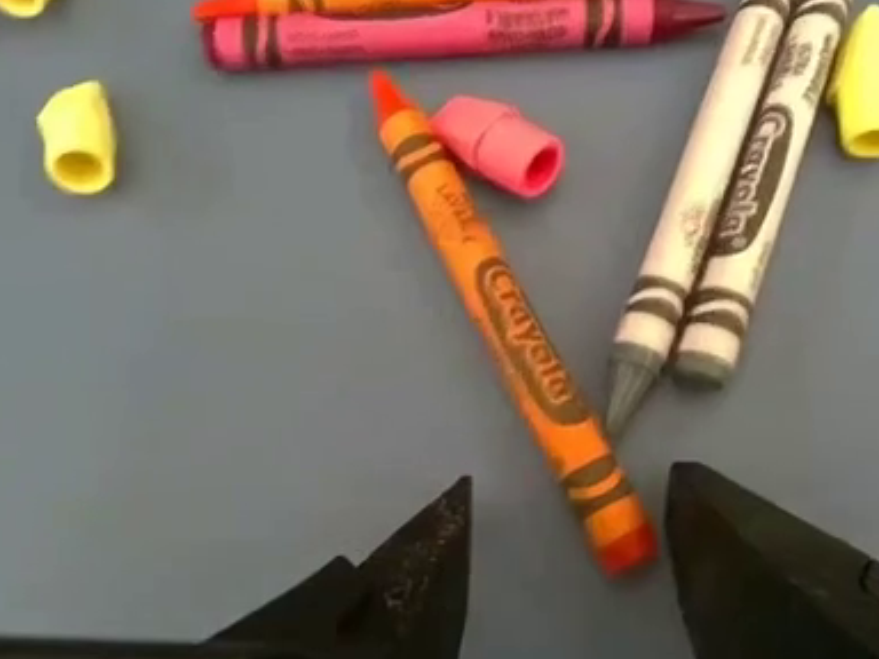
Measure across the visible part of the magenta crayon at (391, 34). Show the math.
True size ≈ 9.1 cm
Edge pixels: (207, 46), (723, 13)
Apparent size = √((723 − 207)² + (46 − 13)²) = 517 px
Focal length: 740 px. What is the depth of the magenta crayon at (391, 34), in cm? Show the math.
Distance from the camera = focal length × true size / apparent size = 740 × 9.1 / 517 = 13.0 cm
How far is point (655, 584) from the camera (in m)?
0.11
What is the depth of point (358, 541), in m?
0.11
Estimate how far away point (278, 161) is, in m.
0.13
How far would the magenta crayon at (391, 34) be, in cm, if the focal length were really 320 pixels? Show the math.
Distance from the camera = focal length × true size / apparent size = 320 × 9.1 / 517 = 5.6 cm
